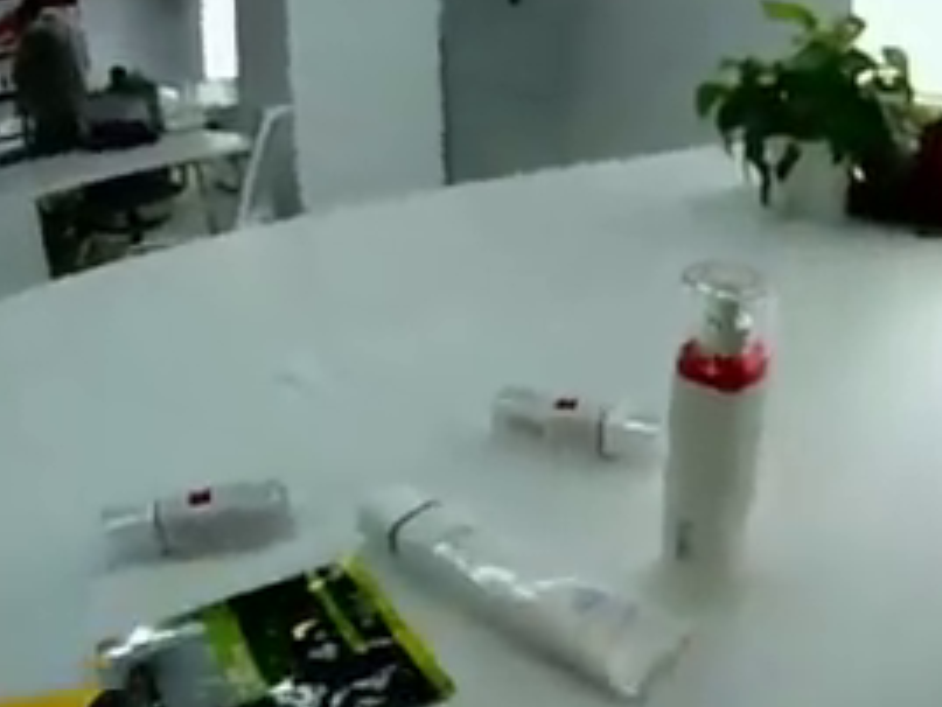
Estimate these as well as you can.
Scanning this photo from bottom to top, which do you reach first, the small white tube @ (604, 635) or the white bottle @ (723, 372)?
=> the small white tube
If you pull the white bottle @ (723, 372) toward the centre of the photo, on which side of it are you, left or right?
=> left
